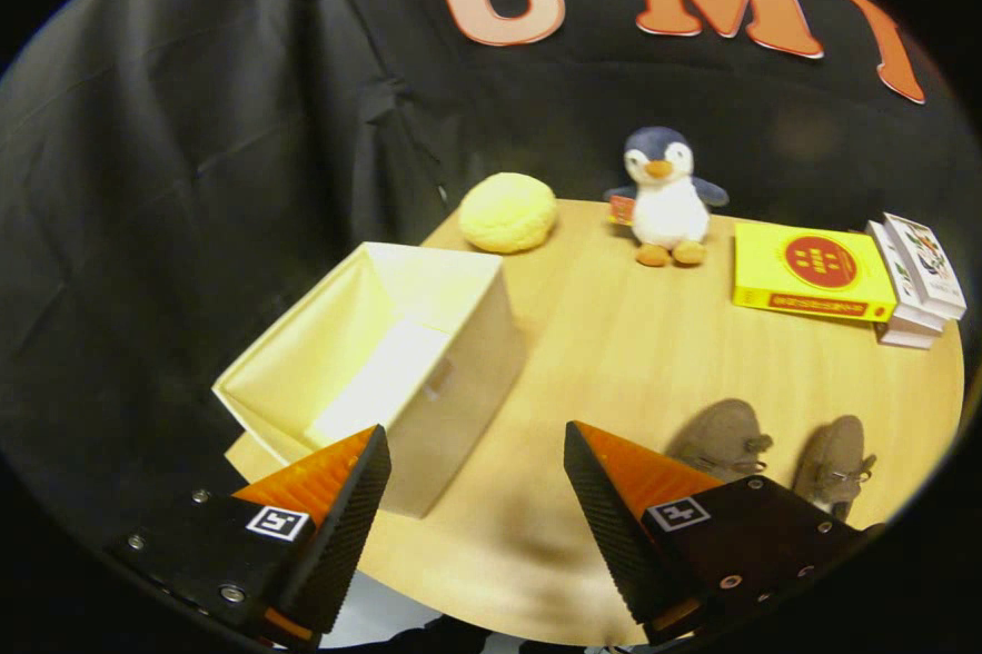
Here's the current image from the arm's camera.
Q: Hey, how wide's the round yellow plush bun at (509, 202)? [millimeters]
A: About 158 millimeters
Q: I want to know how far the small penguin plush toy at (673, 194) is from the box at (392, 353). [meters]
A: About 0.470 meters
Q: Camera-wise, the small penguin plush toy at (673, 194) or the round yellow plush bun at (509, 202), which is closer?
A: The small penguin plush toy
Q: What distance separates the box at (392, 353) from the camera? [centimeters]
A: About 46.3 centimeters
